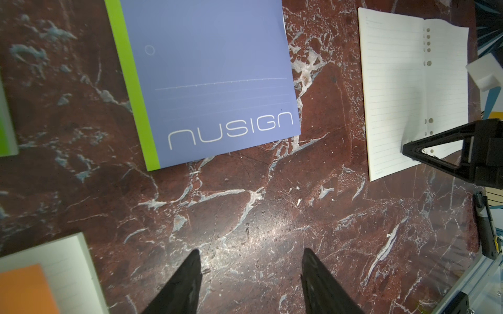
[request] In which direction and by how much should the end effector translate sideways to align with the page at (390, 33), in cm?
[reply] Just about 19.7cm right.
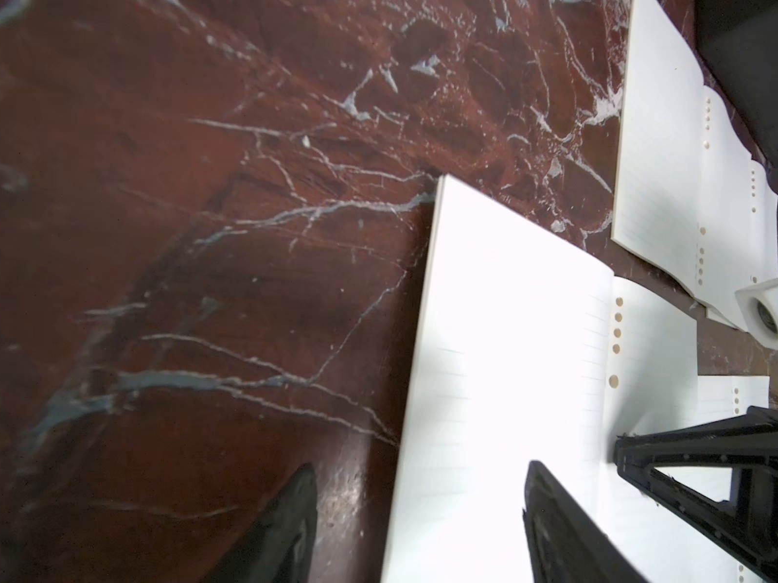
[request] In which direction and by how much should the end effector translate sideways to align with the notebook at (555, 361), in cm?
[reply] Just about 7.3cm right.
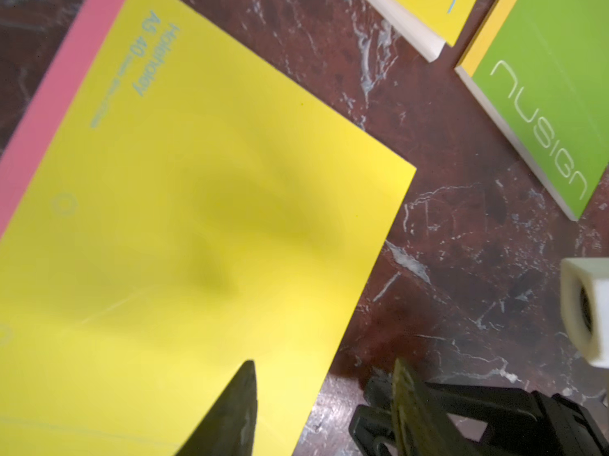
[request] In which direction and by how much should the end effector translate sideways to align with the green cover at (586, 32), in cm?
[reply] Just about 18.2cm right.
